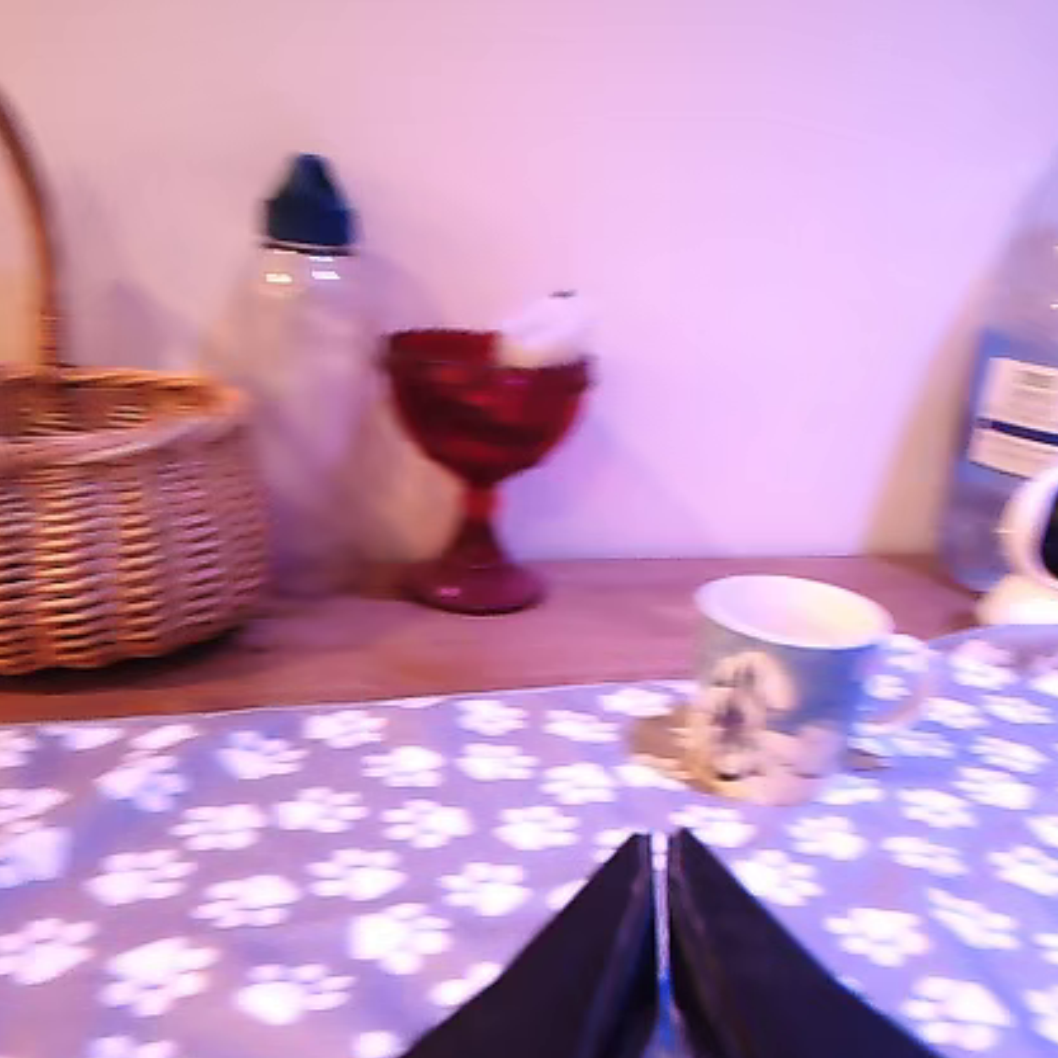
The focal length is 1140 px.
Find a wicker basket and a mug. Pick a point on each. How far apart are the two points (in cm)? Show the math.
Wicker basket: at (36, 516), depth ≈ 49.7 cm
Mug: at (792, 648), depth ≈ 46.9 cm
Gap in the image plane ≈ 32.7 cm
Depth gap = 49.7 − 46.9 = 2.8 cm
Straight-line distance = √(gap in the image plane² + depth gap²) = √(32.7² + 2.8²) = 32.8 cm
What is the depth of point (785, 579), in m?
0.54
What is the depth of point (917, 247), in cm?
77.0
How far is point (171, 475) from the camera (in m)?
0.53
